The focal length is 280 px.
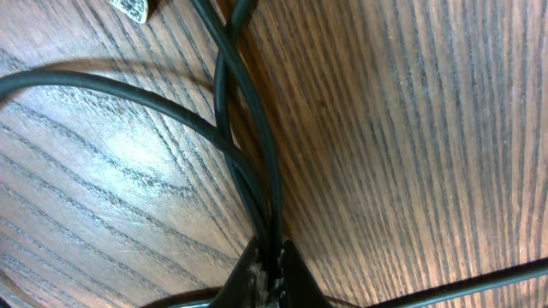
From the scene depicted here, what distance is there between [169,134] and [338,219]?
58 mm

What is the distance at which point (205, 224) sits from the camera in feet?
0.29

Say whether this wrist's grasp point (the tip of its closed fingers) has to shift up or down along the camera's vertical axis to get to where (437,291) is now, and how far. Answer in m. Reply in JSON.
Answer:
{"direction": "down", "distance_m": 0.019}

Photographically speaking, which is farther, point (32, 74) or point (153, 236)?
point (153, 236)

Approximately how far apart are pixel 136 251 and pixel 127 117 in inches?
1.91

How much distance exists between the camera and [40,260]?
0.10 m

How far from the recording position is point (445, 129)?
7.7 centimetres

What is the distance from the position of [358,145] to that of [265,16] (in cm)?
4.2

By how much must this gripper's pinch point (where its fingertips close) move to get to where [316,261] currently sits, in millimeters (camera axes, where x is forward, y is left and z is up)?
(2, -16, -4)

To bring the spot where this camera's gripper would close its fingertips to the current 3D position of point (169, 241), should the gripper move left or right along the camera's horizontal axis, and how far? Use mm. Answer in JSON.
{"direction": "left", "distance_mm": 34}

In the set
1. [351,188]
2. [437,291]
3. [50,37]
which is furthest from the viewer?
[437,291]

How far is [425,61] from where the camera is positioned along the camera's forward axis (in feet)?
0.23

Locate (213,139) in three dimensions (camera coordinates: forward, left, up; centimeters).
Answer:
(7.4, 1.6, 0.4)

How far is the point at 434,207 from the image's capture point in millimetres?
89

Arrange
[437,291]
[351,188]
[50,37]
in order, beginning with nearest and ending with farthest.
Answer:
[50,37]
[351,188]
[437,291]

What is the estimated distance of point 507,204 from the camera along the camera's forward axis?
89mm

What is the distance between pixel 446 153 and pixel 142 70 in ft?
0.28

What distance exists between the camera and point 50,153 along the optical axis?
0.08 metres

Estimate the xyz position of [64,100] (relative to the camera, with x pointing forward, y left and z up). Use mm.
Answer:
(70, 54, 14)

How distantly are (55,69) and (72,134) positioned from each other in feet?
0.06

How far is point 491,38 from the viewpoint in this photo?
0.07 metres

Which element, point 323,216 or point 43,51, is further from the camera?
point 323,216

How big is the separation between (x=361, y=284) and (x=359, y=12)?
0.09 metres

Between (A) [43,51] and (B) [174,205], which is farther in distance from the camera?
(B) [174,205]

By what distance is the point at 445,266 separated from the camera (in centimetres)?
10.1

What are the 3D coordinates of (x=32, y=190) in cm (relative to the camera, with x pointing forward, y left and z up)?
(8.2, 7.2, -1.1)

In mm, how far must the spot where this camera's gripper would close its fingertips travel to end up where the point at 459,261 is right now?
68
